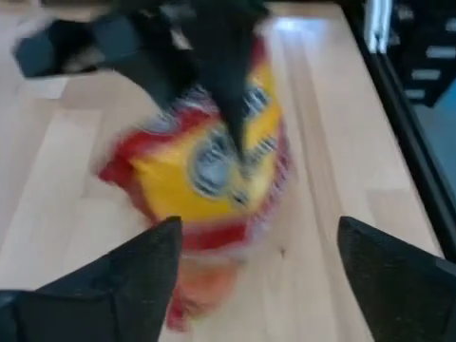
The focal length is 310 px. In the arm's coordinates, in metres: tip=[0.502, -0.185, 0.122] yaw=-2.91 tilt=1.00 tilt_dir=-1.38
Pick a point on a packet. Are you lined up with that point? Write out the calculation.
Packet: pixel (207, 162)
Going straight down, the gripper lands at: (234, 311)
Error right in the picture ≈ -0.020 m
Error up in the picture ≈ 0.045 m
Picture right, in the arm's axes = (cos(yaw), sin(yaw)) = (cos(-2.91), sin(-2.91)) = (-0.973, -0.230)
Picture up, in the arm's axes = (-sin(yaw), cos(yaw)) = (0.230, -0.973)
Move = error right × picture right + error up × picture up = -0.020 × (-0.973, -0.230) + 0.045 × (0.230, -0.973) = (0.030, -0.039) m
Goal = tip + move = (0.502, -0.185) + (0.030, -0.039) = (0.532, -0.224) m
Length of the move = √(0.030² + (-0.039)²) = 0.049 m
Lined up (within 0.02 m)? 0.049 ≥ 0.02, so no
